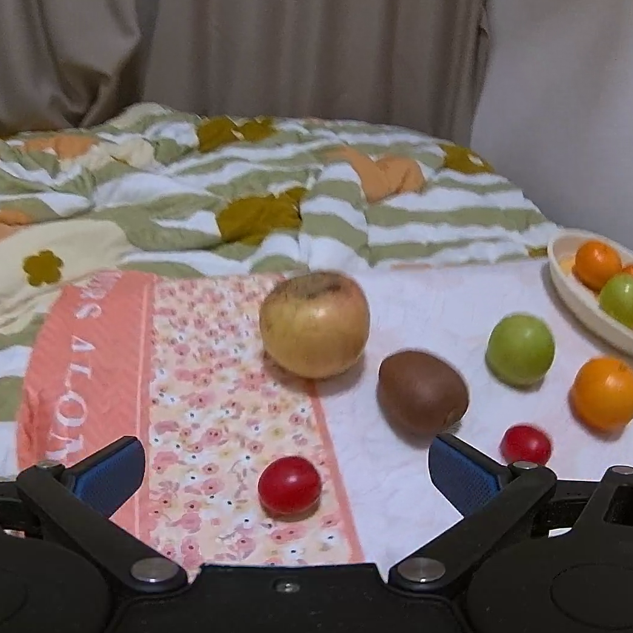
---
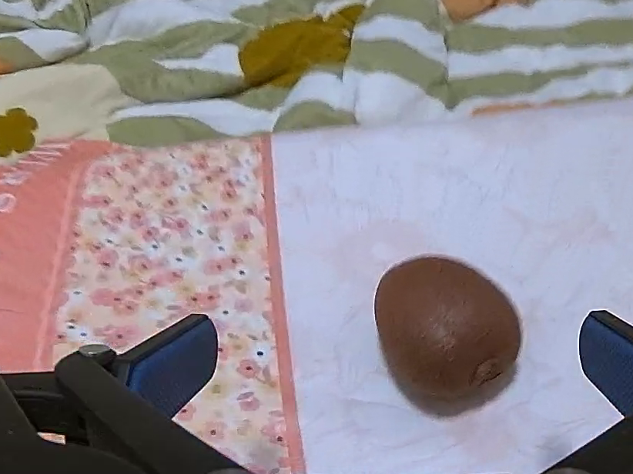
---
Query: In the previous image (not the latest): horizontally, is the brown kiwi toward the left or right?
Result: right
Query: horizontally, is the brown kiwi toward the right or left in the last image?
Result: right
